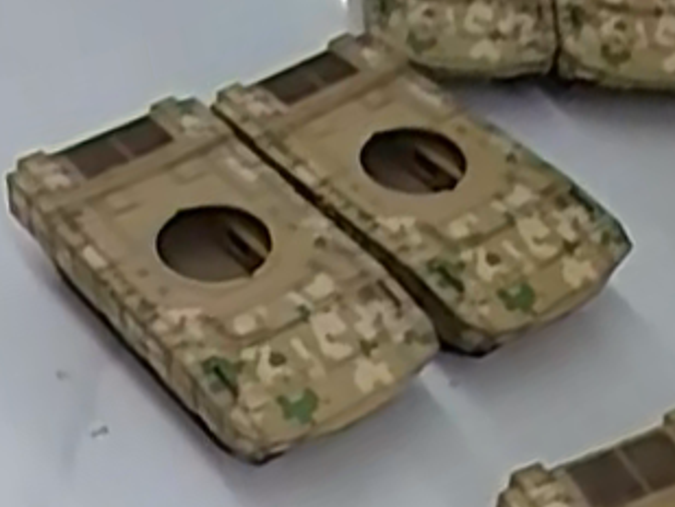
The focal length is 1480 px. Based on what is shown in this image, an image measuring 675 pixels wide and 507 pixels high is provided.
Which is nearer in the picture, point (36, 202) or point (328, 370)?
point (328, 370)

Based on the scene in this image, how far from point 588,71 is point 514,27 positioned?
2.3cm

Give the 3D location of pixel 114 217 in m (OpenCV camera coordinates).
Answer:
(-0.048, -0.008, 0.322)

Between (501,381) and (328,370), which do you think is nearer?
(328,370)

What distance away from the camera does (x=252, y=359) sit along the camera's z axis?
294 mm

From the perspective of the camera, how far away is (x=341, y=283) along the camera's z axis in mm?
309

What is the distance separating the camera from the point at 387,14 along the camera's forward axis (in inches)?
15.25

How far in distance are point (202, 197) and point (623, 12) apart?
133 mm

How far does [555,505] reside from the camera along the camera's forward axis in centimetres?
26.9

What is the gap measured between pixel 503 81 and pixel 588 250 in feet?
0.244

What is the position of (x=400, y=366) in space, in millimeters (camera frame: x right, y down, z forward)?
(13, 23, 300)

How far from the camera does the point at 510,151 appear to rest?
34.5 centimetres

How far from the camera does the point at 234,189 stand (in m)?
0.330

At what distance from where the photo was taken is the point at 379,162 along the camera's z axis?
1.140 feet

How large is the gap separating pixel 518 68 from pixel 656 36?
38mm

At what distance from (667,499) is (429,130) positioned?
0.117 meters

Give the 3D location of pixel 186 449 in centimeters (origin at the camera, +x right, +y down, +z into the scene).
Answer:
(-3.1, 4.0, 30.6)

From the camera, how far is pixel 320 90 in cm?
35.7

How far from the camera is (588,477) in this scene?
0.275m

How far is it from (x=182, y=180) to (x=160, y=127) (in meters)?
0.017
